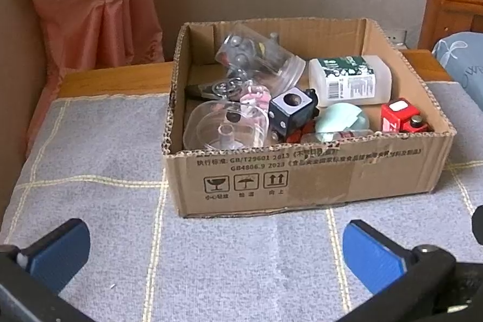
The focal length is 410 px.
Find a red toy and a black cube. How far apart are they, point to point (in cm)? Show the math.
Red toy: at (401, 116), depth ≈ 34.6 cm
Black cube: at (292, 108), depth ≈ 36.1 cm
Gap across the image ≈ 10.2 cm
Depth gap = 36.1 − 34.6 = 1.5 cm
Distance = √(gap across the image² + depth gap²) = √(10.2² + 1.5²) = 10.3 cm
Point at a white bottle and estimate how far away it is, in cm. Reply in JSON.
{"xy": [349, 81], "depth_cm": 40.6}
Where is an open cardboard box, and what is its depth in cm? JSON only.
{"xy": [308, 176], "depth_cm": 32.2}
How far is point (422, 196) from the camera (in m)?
0.350
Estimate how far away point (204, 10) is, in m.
1.045
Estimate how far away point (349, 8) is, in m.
1.010
